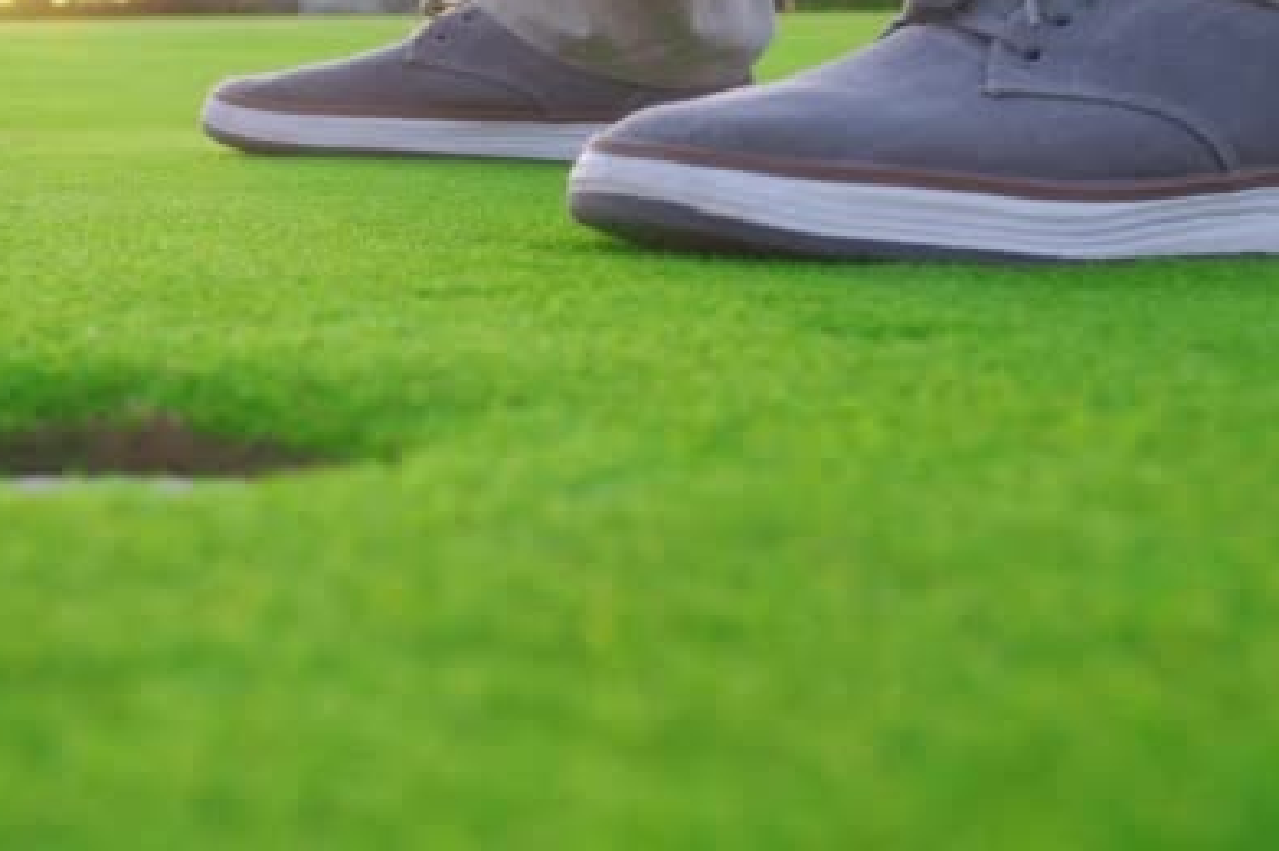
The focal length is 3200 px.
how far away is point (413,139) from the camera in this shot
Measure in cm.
131

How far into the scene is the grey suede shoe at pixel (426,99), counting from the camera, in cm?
130

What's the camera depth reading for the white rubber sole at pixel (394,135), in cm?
131

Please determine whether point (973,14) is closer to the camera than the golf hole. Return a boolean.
False

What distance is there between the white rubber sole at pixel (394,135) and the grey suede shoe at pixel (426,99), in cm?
2

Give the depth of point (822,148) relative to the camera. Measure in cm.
98

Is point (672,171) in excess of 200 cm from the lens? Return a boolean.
False

